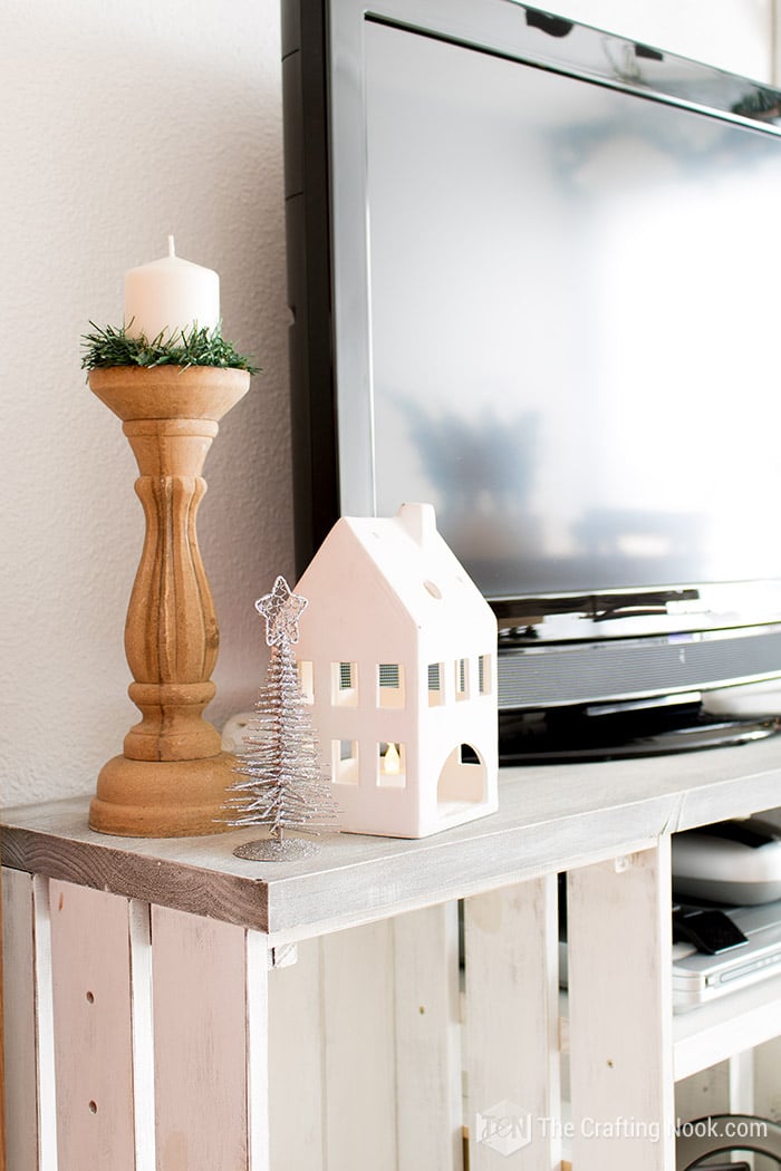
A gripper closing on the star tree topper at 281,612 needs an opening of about 2.7 centimetres.
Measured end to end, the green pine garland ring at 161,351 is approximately 11.1 centimetres.
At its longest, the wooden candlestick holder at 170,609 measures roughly 29.8 centimetres.
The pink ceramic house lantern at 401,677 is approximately 12.3 centimetres in width.
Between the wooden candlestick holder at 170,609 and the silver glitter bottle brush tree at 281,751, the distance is 13.2 centimetres.
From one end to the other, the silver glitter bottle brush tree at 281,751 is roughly 17.0 centimetres.
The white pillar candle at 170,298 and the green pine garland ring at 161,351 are 3.6 centimetres apart.
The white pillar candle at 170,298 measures 6.0 centimetres across.
